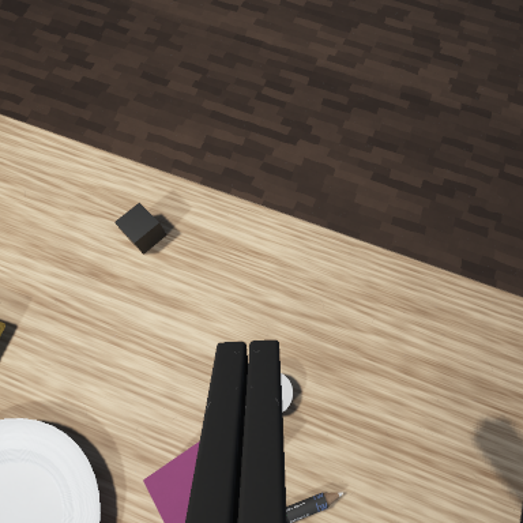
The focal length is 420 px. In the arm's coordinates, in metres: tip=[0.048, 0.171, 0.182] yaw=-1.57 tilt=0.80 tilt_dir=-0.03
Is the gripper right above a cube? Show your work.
Cube: pixel (140, 228)
Spot straight below the gripper: (265, 397)
Gap right in the image ≈ -0.109 m
Gap up in the image ≈ 0.156 m
Image right, in the arm's axes = (cos(yaw), sin(yaw)) = (cos(-1.57), sin(-1.57)) = (0.001, -1.000)
Image up, in the arm's axes = (-sin(yaw), cos(yaw)) = (1.000, 0.001)
Move = gap right × image right + gap up × image up = -0.109 × (0.001, -1.000) + 0.156 × (1.000, 0.001) = (0.156, 0.109) m
New position = tip + move = (0.048, 0.171) + (0.156, 0.109) = (0.204, 0.280) m
Length of the move = √(0.156² + 0.109²) = 0.190 m
Lined up (within 0.02 m)? 0.190 ≥ 0.02, so no
